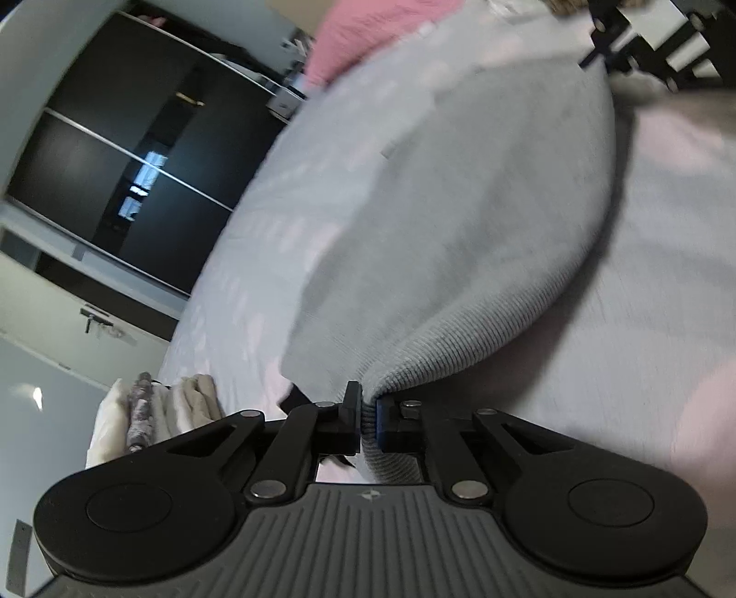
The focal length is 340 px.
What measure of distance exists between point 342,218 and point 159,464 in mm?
405

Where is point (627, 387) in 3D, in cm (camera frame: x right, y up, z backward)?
(11.0, -3.4, -11.5)

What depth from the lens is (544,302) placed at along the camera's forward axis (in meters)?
0.150

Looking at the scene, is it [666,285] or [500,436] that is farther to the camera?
[666,285]

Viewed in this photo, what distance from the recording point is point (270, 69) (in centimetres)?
205.2

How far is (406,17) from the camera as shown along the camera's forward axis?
65.4 centimetres

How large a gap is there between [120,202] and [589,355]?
2600 mm

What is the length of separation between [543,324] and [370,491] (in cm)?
14.0

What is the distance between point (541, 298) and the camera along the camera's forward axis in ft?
0.490

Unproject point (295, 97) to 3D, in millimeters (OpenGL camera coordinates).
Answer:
(-402, 1129, -1569)

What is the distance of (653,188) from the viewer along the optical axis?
0.134 metres

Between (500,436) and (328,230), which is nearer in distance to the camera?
(500,436)

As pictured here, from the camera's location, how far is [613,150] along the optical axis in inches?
6.04

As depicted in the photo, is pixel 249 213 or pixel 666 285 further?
pixel 249 213

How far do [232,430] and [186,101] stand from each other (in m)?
2.609

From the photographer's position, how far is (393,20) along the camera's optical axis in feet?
2.253

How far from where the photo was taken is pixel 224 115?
1.999 m
